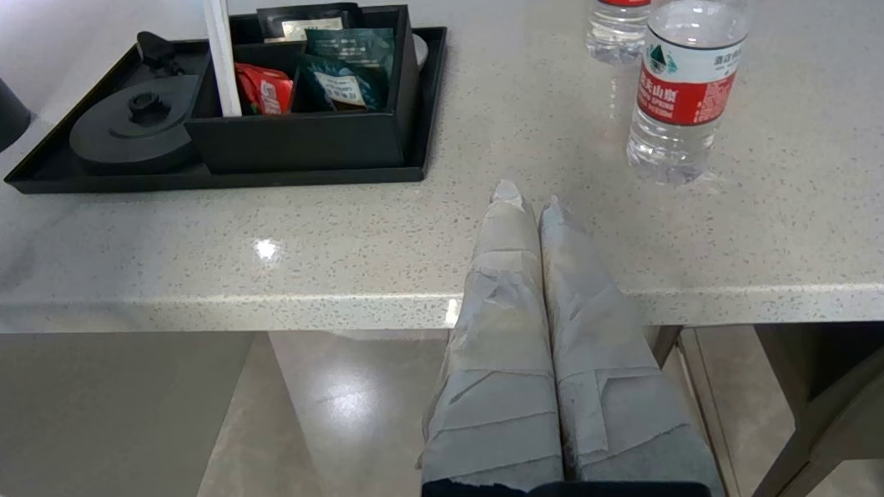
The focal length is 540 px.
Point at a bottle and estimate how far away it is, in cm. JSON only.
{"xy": [704, 0], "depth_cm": 31.3}
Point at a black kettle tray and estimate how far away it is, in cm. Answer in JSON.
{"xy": [47, 173], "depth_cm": 47.1}
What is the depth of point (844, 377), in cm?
48.9
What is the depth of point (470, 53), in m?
0.558
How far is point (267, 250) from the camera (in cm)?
39.8
